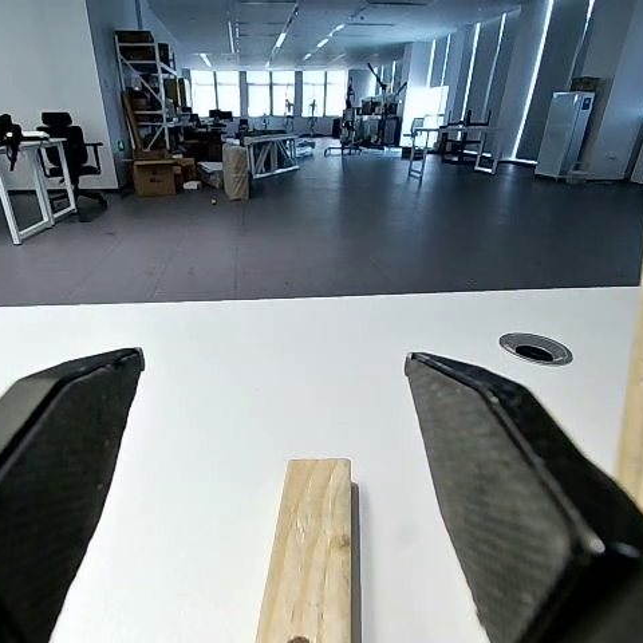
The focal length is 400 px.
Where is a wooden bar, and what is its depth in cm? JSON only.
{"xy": [306, 608], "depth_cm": 16.3}
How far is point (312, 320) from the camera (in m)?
0.424
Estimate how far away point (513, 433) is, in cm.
6.0
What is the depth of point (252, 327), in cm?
41.3
